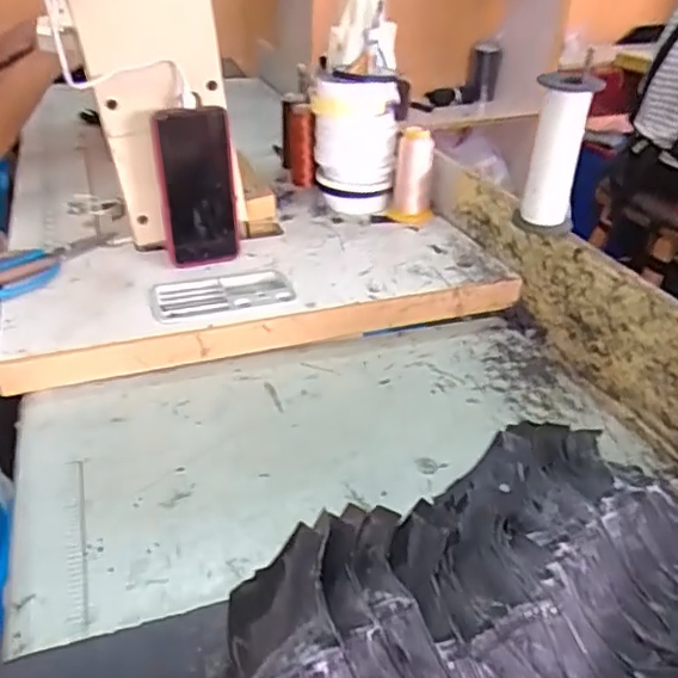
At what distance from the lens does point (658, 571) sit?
0.430m

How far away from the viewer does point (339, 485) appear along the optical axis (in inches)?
20.70

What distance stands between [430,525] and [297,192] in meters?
0.630

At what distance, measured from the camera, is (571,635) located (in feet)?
1.138

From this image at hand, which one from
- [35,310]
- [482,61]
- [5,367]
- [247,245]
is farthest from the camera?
[482,61]

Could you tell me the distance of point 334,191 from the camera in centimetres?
91.0

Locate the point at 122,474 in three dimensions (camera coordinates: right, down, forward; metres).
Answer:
(-0.169, 0.106, 0.529)

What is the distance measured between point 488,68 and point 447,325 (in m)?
1.658

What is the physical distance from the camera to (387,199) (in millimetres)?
903

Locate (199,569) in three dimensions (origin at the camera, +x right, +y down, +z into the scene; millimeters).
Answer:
(-93, 155, 454)

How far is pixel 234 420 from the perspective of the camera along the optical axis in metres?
0.599

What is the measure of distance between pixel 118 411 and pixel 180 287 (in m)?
0.165

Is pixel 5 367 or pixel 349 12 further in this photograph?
pixel 349 12

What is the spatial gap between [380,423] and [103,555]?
24.6 cm

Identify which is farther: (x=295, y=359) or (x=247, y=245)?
(x=247, y=245)

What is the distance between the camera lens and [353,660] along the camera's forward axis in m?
0.318

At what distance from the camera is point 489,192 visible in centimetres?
77.1

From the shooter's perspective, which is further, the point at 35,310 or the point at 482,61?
the point at 482,61

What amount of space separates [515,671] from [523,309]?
49.7 centimetres

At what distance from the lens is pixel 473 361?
693 mm

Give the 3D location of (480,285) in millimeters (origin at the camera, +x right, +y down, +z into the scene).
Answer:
(155, -58, 742)

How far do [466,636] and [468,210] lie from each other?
1.960ft

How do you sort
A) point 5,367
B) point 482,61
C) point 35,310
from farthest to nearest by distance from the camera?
point 482,61
point 35,310
point 5,367
